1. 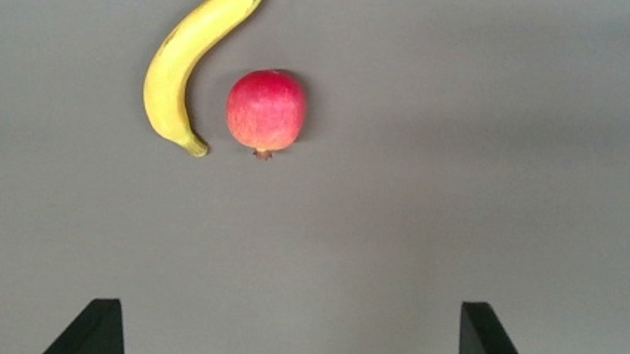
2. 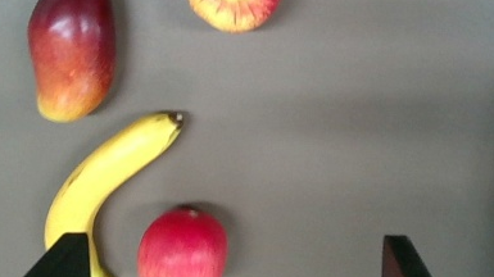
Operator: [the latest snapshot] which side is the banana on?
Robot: left
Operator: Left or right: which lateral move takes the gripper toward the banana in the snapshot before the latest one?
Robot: left
